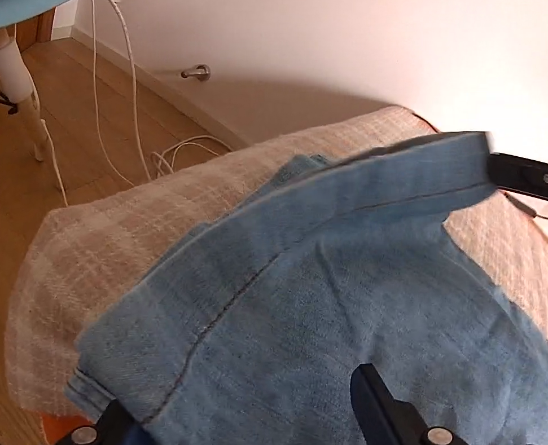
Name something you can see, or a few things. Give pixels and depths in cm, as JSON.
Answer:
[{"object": "jeans", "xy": [318, 325], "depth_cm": 14.2}]

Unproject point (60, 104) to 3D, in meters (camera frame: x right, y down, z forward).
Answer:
(-0.549, -0.336, 0.750)

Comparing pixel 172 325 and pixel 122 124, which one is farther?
pixel 122 124

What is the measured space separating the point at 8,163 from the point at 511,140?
0.970 m

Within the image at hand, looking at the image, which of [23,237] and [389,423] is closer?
[389,423]

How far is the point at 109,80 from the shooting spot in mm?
897

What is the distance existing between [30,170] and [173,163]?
317 millimetres

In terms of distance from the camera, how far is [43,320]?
0.129 metres

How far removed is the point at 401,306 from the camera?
171 mm

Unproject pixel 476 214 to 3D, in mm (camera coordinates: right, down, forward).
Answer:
(220, -17, 331)

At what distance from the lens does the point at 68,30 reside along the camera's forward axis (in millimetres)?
1036

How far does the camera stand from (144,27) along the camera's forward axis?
0.879m

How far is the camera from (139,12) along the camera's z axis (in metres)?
0.865

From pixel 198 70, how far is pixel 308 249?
80.7cm

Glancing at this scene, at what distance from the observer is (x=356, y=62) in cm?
63.4

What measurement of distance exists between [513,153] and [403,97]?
0.235 m

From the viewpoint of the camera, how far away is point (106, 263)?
0.447 ft

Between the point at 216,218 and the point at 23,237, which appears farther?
the point at 23,237
